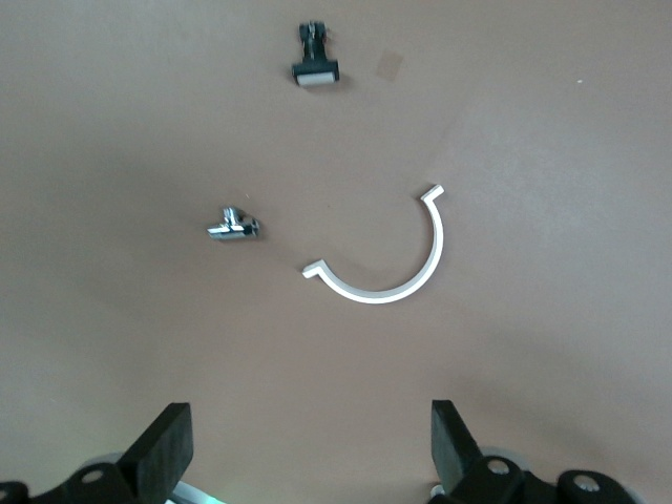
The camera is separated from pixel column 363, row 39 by four hundred fifty-four millimetres.
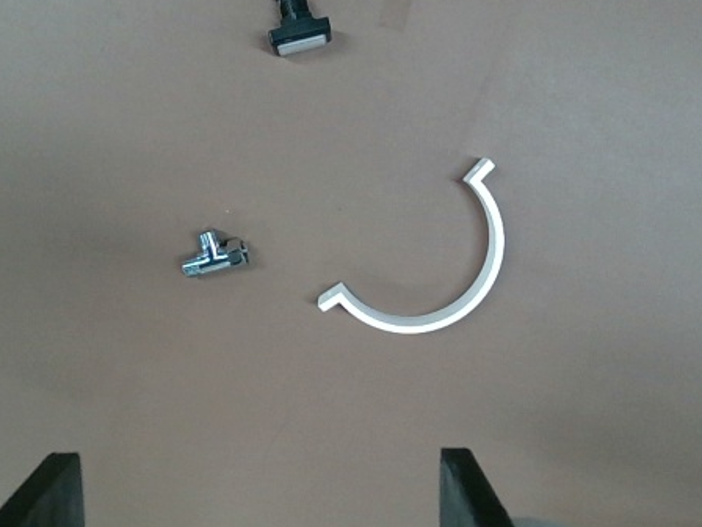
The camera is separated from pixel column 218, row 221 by five hundred forty-one millimetres.
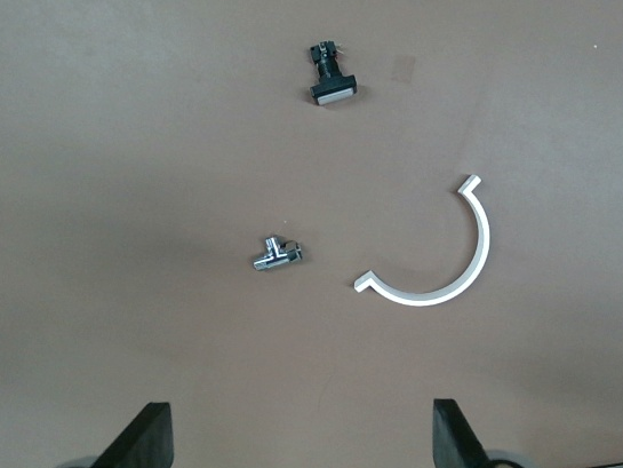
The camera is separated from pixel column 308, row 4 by five hundred millimetres.
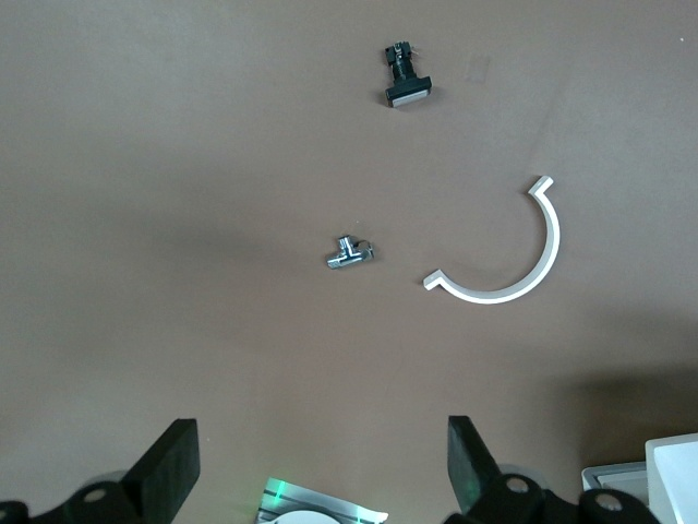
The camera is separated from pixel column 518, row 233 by five hundred twenty-five millimetres.
